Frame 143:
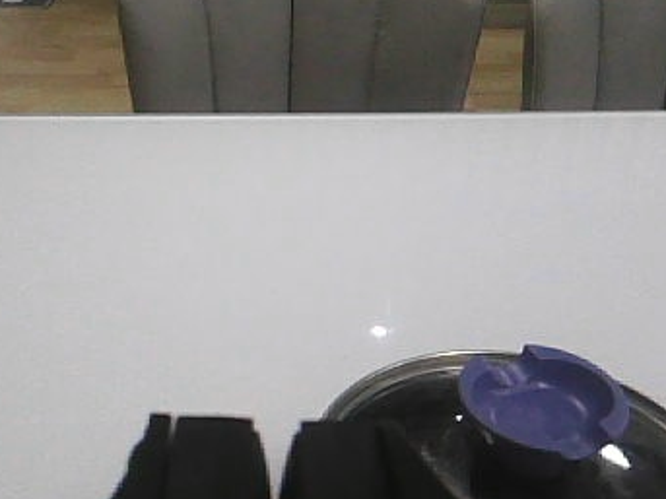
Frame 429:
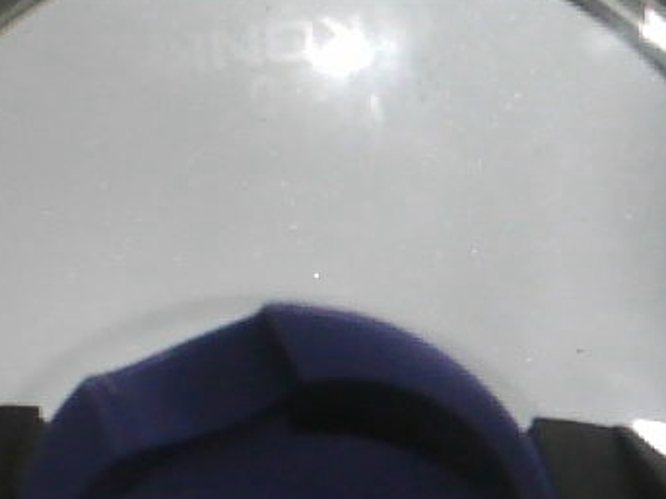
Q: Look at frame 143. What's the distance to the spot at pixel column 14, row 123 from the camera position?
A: 0.857m
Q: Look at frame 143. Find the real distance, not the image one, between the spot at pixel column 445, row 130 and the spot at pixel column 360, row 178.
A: 0.125m
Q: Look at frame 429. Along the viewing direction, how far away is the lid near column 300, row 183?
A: 0.249m
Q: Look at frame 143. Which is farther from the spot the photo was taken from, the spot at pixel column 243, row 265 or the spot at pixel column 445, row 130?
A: the spot at pixel column 445, row 130
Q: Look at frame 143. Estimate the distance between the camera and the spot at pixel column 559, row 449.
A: 0.340m
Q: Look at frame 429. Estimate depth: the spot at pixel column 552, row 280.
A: 0.242m
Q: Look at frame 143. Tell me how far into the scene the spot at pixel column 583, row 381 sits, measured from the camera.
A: 0.370m
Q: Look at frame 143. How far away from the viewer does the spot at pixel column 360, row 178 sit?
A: 0.794m
